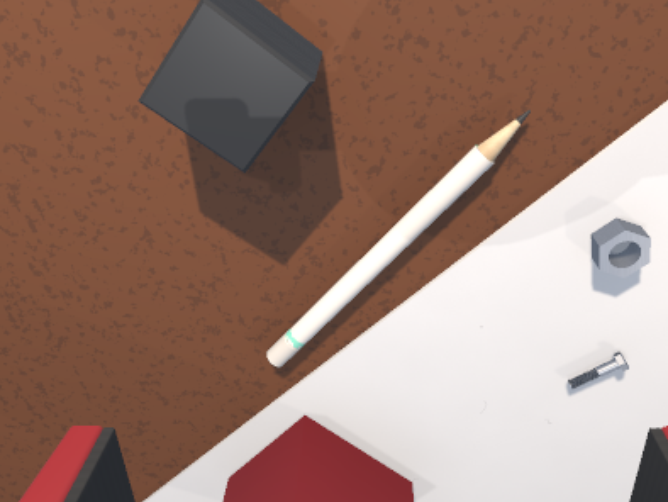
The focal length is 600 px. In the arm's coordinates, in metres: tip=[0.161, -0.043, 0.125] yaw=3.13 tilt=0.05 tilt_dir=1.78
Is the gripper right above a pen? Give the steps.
Pen: at (394, 243)
Spot straight below the gripper: (373, 176)
Error right in the picture ≈ 0.006 m
Error up in the picture ≈ -0.020 m
Picture right, in the arm's axes = (cos(yaw), sin(yaw)) = (cos(3.13), sin(3.13)) = (-1.000, 0.012)
Picture up, in the arm's axes = (-sin(yaw), cos(yaw)) = (-0.012, -1.000)
Move = error right × picture right + error up × picture up = 0.006 × (-1.000, 0.012) + (-0.020) × (-0.012, -1.000) = (-0.006, 0.020) m
Goal = tip + move = (0.161, -0.043) + (-0.006, 0.020) = (0.155, -0.023) m
Length of the move = √((-0.006)² + 0.020²) = 0.021 m
Lined up (within 0.02 m)? 0.021 ≥ 0.02, so no
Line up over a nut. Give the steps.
Nut: at (623, 258)
Spot straight below the gripper: (373, 176)
Error right in the picture ≈ 0.083 m
Error up in the picture ≈ -0.029 m
Picture right, in the arm's axes = (cos(yaw), sin(yaw)) = (cos(3.13), sin(3.13)) = (-1.000, 0.012)
Picture up, in the arm's axes = (-sin(yaw), cos(yaw)) = (-0.012, -1.000)
Move = error right × picture right + error up × picture up = 0.083 × (-1.000, 0.012) + (-0.029) × (-0.012, -1.000) = (-0.083, 0.030) m
Goal = tip + move = (0.161, -0.043) + (-0.083, 0.030) = (0.078, -0.013) m
Length of the move = √((-0.083)² + 0.030²) = 0.088 m
Lined up before the move (within 0.02 m)? 0.088 ≥ 0.02, so no
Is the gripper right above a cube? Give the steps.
Cube: at (233, 75)
Spot straight below the gripper: (373, 176)
Error right in the picture ≈ -0.032 m
Error up in the picture ≈ 0.042 m
Picture right, in the arm's axes = (cos(yaw), sin(yaw)) = (cos(3.13), sin(3.13)) = (-1.000, 0.012)
Picture up, in the arm's axes = (-sin(yaw), cos(yaw)) = (-0.012, -1.000)
Move = error right × picture right + error up × picture up = -0.032 × (-1.000, 0.012) + 0.042 × (-0.012, -1.000) = (0.031, -0.042) m
Goal = tip + move = (0.161, -0.043) + (0.031, -0.042) = (0.192, -0.085) m
Length of the move = √(0.031² + (-0.042)²) = 0.052 m
Lined up (within 0.02 m)? 0.052 ≥ 0.02, so no
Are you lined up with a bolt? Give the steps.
Bolt: at (601, 370)
Spot straight below the gripper: (373, 176)
Error right in the picture ≈ 0.084 m
Error up in the picture ≈ -0.078 m
Picture right, in the arm's axes = (cos(yaw), sin(yaw)) = (cos(3.13), sin(3.13)) = (-1.000, 0.012)
Picture up, in the arm's axes = (-sin(yaw), cos(yaw)) = (-0.012, -1.000)
Move = error right × picture right + error up × picture up = 0.084 × (-1.000, 0.012) + (-0.078) × (-0.012, -1.000) = (-0.083, 0.079) m
Goal = tip + move = (0.161, -0.043) + (-0.083, 0.079) = (0.078, 0.036) m
Length of the move = √((-0.083)² + 0.079²) = 0.115 m
Lined up (within 0.02 m)? 0.115 ≥ 0.02, so no
